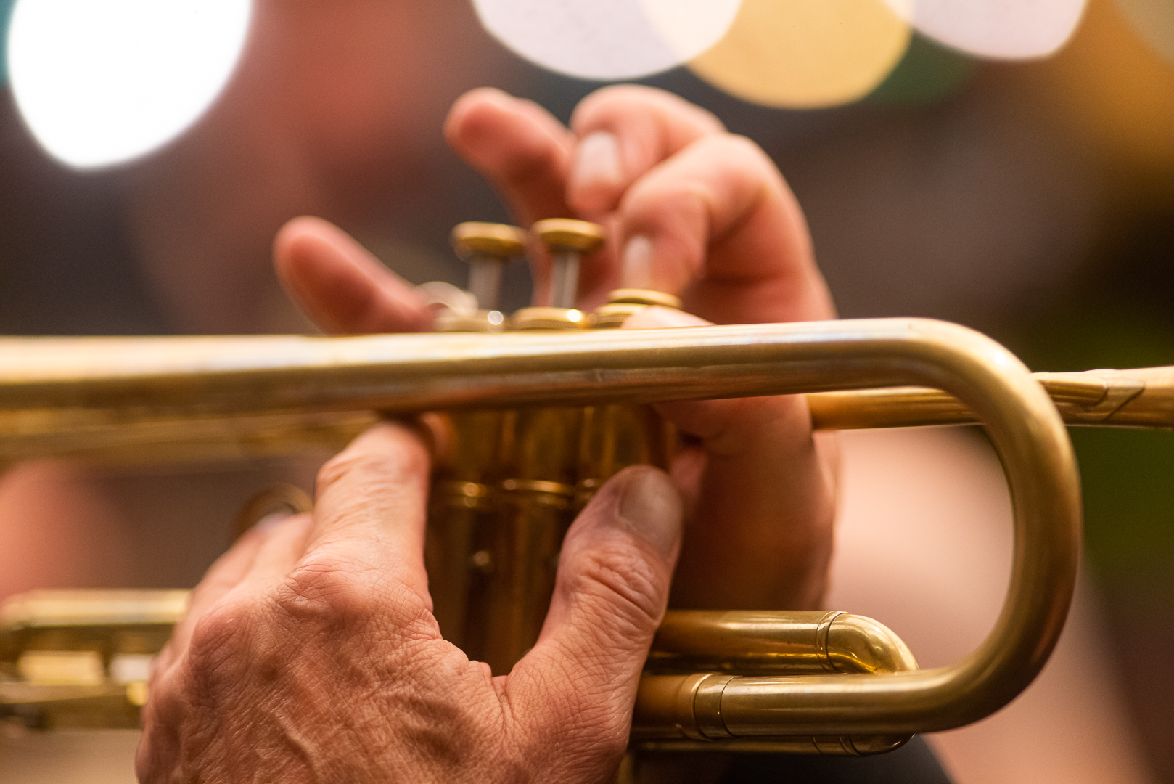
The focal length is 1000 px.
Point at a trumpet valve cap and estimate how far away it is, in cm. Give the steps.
Position in the image: (487, 240)
Edge pixels: (452, 239), (525, 242)
Size in the image = sqrt((525 - 452)**2 + (242 - 239)**2) = 73 px
True size ~ 1.8 cm
Depth = focal length * true size / size in the image = 1000 * 1.8 / 73 = 24.7 cm
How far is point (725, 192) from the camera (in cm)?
26.6
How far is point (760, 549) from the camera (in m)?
0.227
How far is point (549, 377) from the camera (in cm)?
18.9
